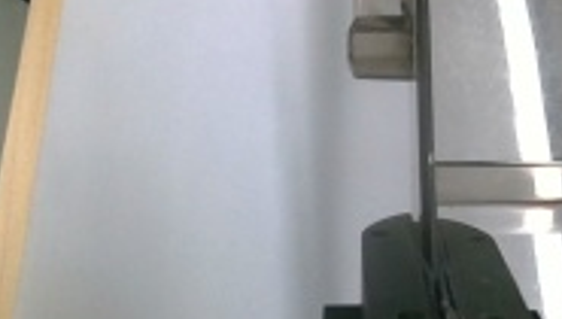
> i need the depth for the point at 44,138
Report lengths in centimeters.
21.3 cm.
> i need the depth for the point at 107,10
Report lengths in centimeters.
22.9 cm.
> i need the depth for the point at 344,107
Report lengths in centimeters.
20.5 cm.
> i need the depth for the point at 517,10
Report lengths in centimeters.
21.3 cm.
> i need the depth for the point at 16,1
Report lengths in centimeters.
39.9 cm.
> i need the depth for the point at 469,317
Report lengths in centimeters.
7.5 cm.
